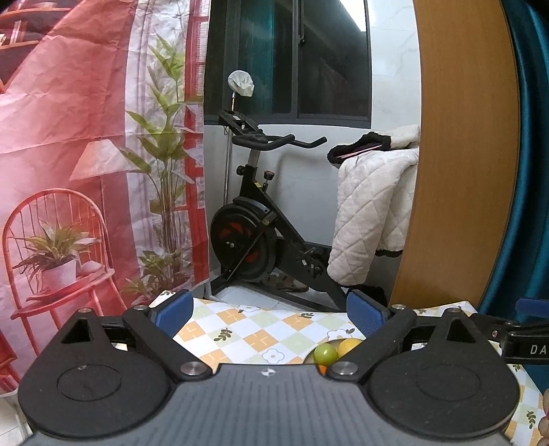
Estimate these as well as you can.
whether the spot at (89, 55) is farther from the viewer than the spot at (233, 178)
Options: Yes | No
No

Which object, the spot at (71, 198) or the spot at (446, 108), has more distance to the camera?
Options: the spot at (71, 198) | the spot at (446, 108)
the spot at (71, 198)

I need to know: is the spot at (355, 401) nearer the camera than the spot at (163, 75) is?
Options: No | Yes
Yes

